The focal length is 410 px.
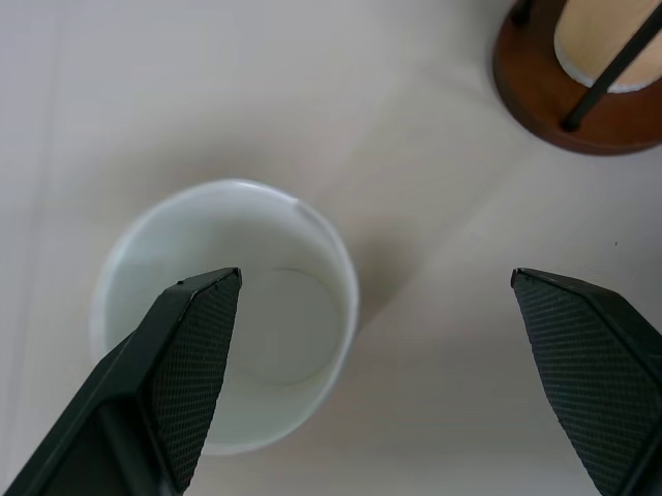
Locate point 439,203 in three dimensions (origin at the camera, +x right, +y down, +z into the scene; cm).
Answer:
(5.1, -2.2, 19.3)

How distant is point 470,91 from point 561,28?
0.049 meters

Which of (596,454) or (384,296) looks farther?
(384,296)

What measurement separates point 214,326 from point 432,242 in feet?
0.418

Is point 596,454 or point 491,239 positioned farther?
point 491,239

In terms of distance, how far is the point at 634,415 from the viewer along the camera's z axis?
0.206 feet

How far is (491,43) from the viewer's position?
0.211 m

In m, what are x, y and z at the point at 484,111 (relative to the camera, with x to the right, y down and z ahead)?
(0.076, -0.069, 0.202)

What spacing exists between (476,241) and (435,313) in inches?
1.54

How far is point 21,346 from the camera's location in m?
0.199

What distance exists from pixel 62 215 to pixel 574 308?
0.768 ft

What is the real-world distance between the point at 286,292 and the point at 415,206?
0.239ft

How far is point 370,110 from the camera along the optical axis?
0.682ft

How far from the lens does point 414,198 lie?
0.194m

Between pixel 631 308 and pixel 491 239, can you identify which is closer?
pixel 631 308

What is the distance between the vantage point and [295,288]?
18.4 centimetres

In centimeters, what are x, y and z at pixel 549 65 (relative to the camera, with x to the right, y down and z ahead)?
(10.7, -9.1, 19.7)

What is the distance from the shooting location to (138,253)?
12.2 cm

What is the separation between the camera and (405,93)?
20.8cm

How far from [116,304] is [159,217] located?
2.9 centimetres

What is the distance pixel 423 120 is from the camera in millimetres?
204
